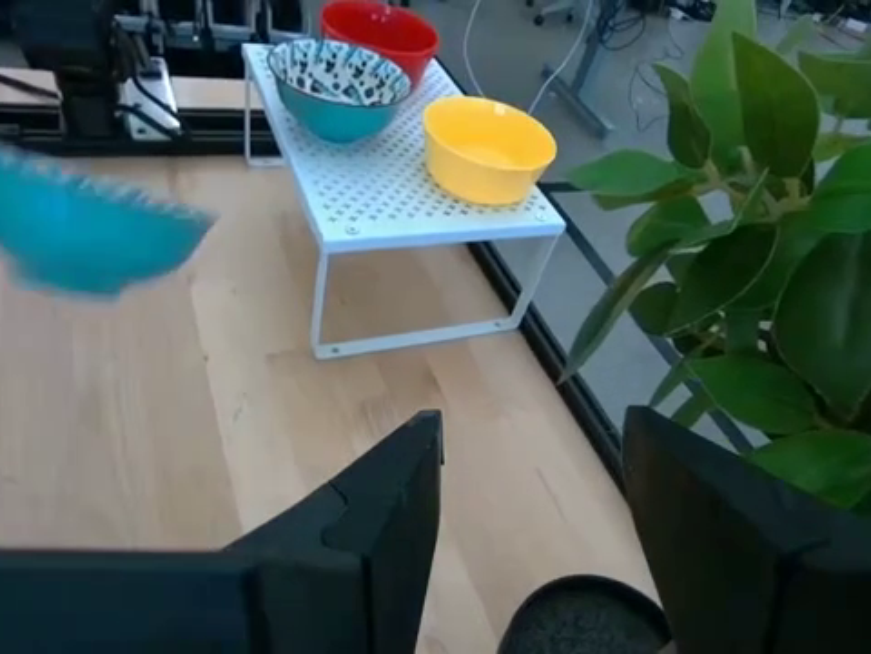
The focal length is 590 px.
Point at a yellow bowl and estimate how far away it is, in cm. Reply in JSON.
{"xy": [490, 144], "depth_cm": 55.6}
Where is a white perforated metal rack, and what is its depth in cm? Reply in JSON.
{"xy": [378, 206], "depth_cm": 46.9}
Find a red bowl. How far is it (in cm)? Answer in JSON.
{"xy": [378, 26], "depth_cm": 63.2}
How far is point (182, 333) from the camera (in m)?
0.502
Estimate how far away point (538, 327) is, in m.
0.600
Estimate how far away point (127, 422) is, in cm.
43.6
